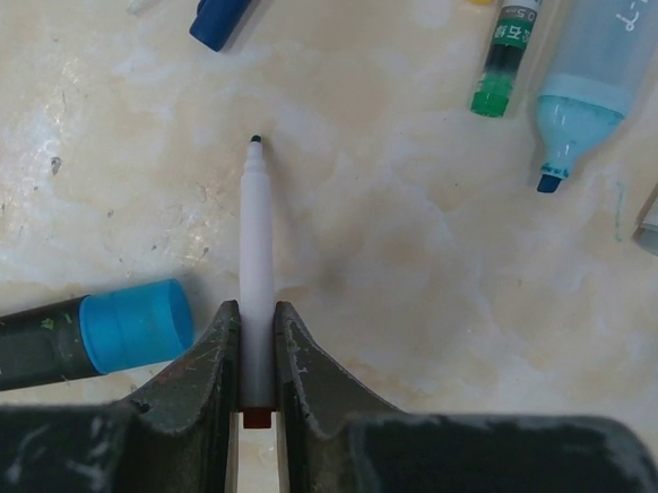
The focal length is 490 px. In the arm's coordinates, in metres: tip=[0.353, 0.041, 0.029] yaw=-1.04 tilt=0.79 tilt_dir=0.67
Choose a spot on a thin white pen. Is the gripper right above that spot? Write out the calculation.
Thin white pen: pixel (258, 396)
Spot straight below the gripper: (267, 302)
Error right in the image: about 0.004 m
Error up in the image: about -0.013 m
Image right, in the arm's axes = (cos(yaw), sin(yaw)) = (cos(-1.04), sin(-1.04)) = (0.506, -0.862)
Image up, in the arm's axes = (-sin(yaw), cos(yaw)) = (0.862, 0.506)
Move = error right * image right + error up * image up = 0.004 * (0.506, -0.862) + (-0.013) * (0.862, 0.506) = (-0.009, -0.010) m
Target = tip + move = (0.353, 0.041) + (-0.009, -0.010) = (0.344, 0.031) m
Distance to move = sqrt((-0.009)^2 + (-0.010)^2) = 0.013 m
Lined up (within 0.02 m)? 0.013 < 0.02, so yes
